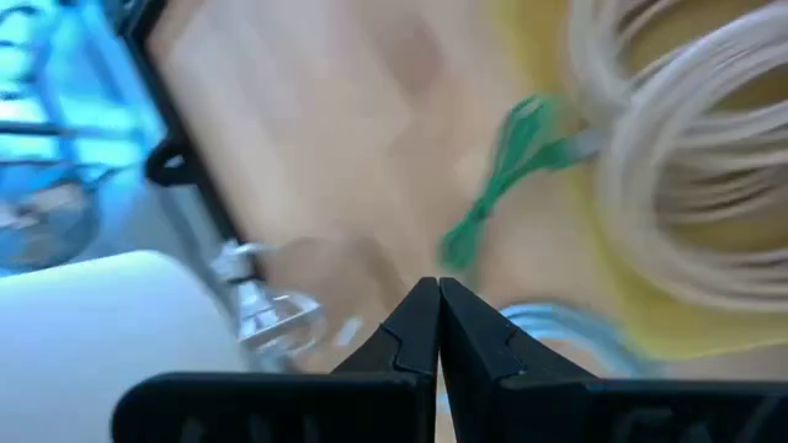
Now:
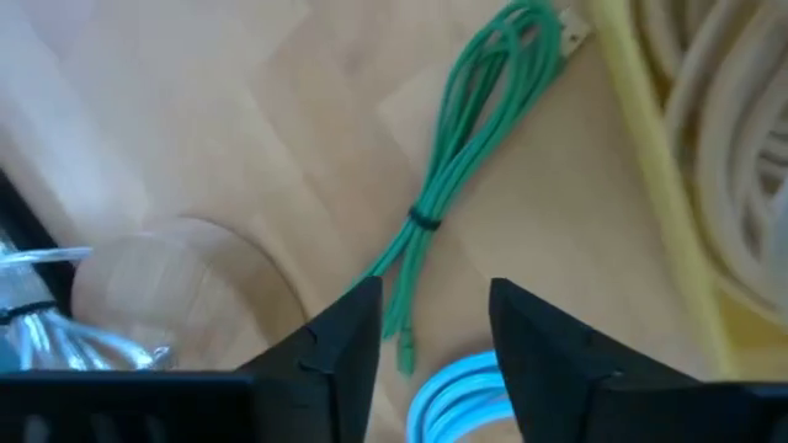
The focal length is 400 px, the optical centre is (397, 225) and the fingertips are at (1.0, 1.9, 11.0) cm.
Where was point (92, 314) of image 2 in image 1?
[279, 283]
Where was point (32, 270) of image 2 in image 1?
[247, 257]
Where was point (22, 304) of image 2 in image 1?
[244, 275]
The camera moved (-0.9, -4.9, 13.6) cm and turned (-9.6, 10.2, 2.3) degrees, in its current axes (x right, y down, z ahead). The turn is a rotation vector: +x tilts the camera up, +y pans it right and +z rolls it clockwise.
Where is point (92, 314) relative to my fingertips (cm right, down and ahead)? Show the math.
In image 1: (279, 283)
Lens distortion: small
Without the rotation = (279, 283) rotated by (9.6, -10.2, -2.3) degrees = (199, 224)
Parallax in x = 199 − 92 = 107 px
Pixels from centre = 199 − 397 = -198 px
Depth = (focal length × move right − pixels from centre × move ahead) ÷ parallax = (400 × (-0.9) − (-198) × 13.6) ÷ 107 = (-360 − (-2692.8)) ÷ 107 = 2332.8 ÷ 107 = 21.8 cm
Right of the camera ≈ -16.8 cm
Down from the camera ≈ 4.9 cm
Offset = (right, down, depth) − fingertips = (-16.8, 4.9, 21.8) − (1.0, 1.9, 11.0) = (-17.8, 3.0, 10.8) cm
Is that point where the fingertips would close? no
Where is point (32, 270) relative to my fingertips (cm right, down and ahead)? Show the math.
In image 1: (247, 257)
Lens distortion: small
Without the rotation = (247, 257) rotated by (9.6, -10.2, -2.3) degrees = (159, 198)
Parallax in x = 159 − 32 = 127 px
Pixels from centre = 159 − 397 = -238 px
Depth = (focal length × move right − pixels from centre × move ahead) ÷ parallax = (400 × (-0.9) − (-238) × 13.6) ÷ 127 = (-360 − (-3236.8)) ÷ 127 = 2876.8 ÷ 127 = 22.7 cm
Right of the camera ≈ -21.0 cm
Down from the camera ≈ 2.6 cm
Offset = (right, down, depth) − fingertips = (-21.0, 2.6, 22.7) − (1.0, 1.9, 11.0) = (-22.0, 0.7, 11.7) cm
Is that point where the fingertips would close? no
